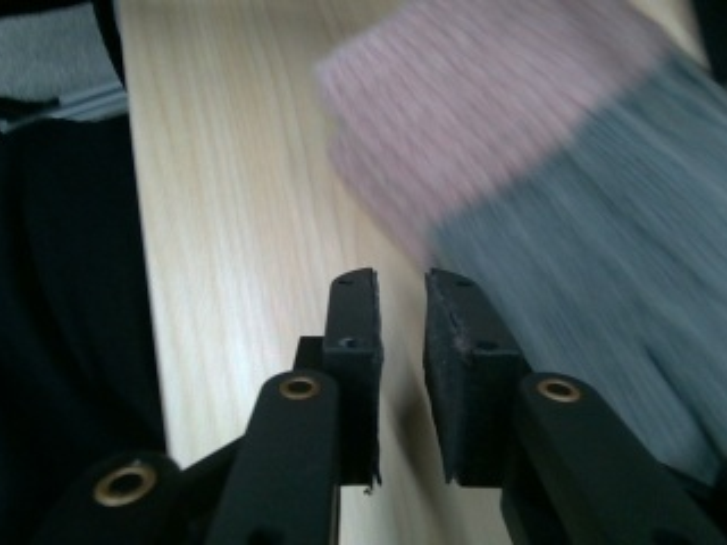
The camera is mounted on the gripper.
Operator: What margin of depth does the point at (646, 289) have over the point at (441, 294) (centimetres)? Number only.
Robot: 4.1
Operator: Give the depth of the knit glove at (598, 194) relative to the camera. [centimetres] Number only.
Robot: 13.1
Operator: Which is the more faraway one, the point at (194, 51) or the point at (628, 139)?
Robot: point at (194, 51)
Operator: Estimate the camera's range to the point at (266, 228). [centimetres] Number only.
Robot: 15.0
Operator: Depth reading at the point at (89, 78) (centimetres)? Number only.
Robot: 78.6
Operator: camera to the point at (216, 51) distance pls
[centimetres] Number only.
Robot: 18.7
